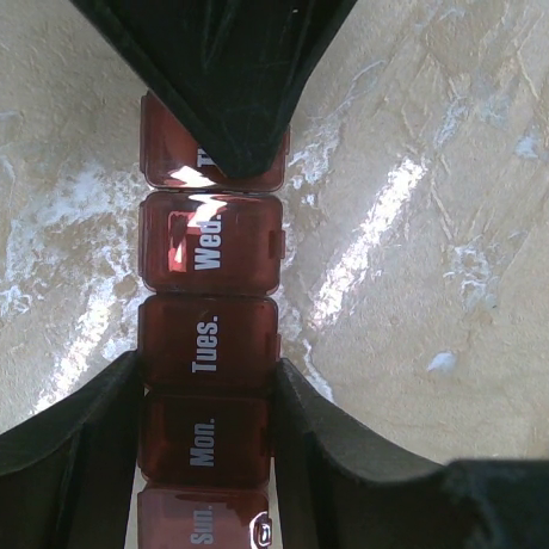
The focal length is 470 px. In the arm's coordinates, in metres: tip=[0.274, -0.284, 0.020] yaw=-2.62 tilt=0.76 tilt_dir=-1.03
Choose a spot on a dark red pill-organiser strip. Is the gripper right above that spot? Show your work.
Dark red pill-organiser strip: pixel (210, 250)
Where the gripper would land: (207, 366)
Error right in the picture ≈ 0.002 m
Error up in the picture ≈ 0.037 m
Picture right, in the arm's axes = (cos(yaw), sin(yaw)) = (cos(-2.62), sin(-2.62)) = (-0.867, -0.498)
Picture up, in the arm's axes = (-sin(yaw), cos(yaw)) = (0.498, -0.867)
Move = error right · picture right + error up · picture up = 0.002 · (-0.867, -0.498) + 0.037 · (0.498, -0.867) = (0.017, -0.033) m
Target = tip + move = (0.274, -0.284) + (0.017, -0.033) = (0.291, -0.317) m
Distance to move = √(0.017² + (-0.033)²) = 0.037 m
Lined up (within 0.02 m)? 0.037 ≥ 0.02, so no
